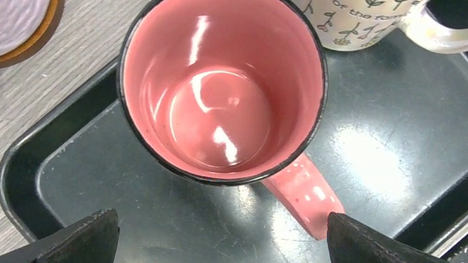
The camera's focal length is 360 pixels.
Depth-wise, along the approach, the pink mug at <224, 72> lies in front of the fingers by eight centimetres.
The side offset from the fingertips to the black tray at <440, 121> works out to sixteen centimetres right.
